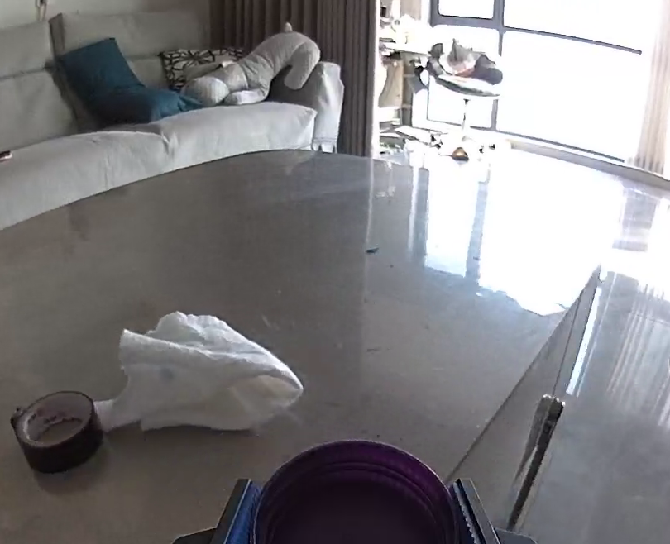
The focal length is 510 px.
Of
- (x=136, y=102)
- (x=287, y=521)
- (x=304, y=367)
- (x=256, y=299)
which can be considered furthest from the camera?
(x=136, y=102)

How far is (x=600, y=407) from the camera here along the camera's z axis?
87.5cm

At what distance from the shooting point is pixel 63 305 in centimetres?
38.5

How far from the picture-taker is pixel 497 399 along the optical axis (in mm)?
272

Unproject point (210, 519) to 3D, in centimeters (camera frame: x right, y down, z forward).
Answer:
(-5.5, 10.4, 19.5)

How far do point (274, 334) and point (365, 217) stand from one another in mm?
267

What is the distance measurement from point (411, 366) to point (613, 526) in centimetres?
56.4

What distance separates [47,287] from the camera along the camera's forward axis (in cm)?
42.0

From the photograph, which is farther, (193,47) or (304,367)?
(193,47)

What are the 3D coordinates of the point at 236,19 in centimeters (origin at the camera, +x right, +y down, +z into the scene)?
(-51.0, -135.9, 243.2)

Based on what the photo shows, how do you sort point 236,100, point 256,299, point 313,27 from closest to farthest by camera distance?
point 256,299 < point 236,100 < point 313,27

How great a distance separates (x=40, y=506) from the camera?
0.634 ft

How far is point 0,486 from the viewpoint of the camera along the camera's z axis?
0.663 ft

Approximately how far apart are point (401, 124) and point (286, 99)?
1865 millimetres

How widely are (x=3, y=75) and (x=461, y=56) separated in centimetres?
279.2

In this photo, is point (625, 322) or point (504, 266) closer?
point (504, 266)

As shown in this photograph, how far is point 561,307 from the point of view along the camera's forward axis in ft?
1.252

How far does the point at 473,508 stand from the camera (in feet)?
0.321

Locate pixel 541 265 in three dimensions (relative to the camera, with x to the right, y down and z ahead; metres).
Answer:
(0.197, -0.012, 0.462)

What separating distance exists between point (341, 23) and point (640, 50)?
229.2 centimetres

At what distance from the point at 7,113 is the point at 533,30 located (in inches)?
135.28

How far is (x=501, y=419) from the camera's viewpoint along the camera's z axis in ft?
0.856
